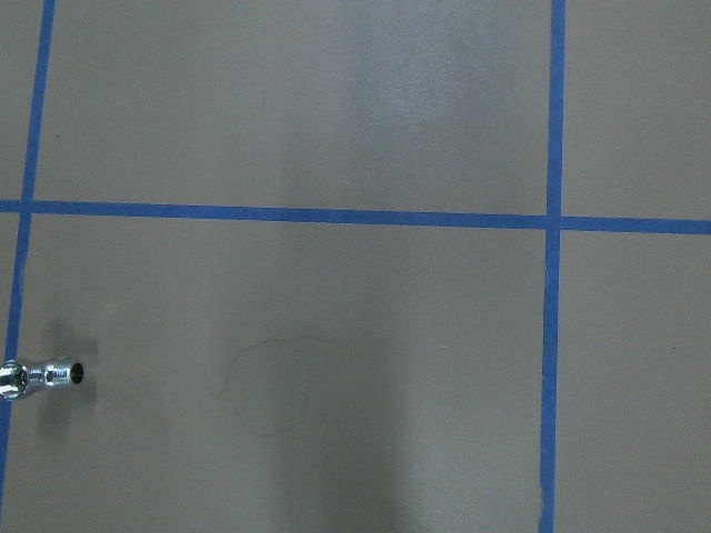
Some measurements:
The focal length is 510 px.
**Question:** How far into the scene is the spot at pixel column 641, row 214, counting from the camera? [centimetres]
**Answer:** 36.5 cm

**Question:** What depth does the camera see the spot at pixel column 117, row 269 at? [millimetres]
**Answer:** 395 mm

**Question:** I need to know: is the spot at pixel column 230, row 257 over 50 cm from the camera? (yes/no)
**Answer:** No

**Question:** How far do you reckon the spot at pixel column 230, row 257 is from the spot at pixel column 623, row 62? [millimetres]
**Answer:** 324 mm

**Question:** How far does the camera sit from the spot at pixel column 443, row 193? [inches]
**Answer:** 14.9 in

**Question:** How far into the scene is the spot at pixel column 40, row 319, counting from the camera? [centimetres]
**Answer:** 39.7 cm

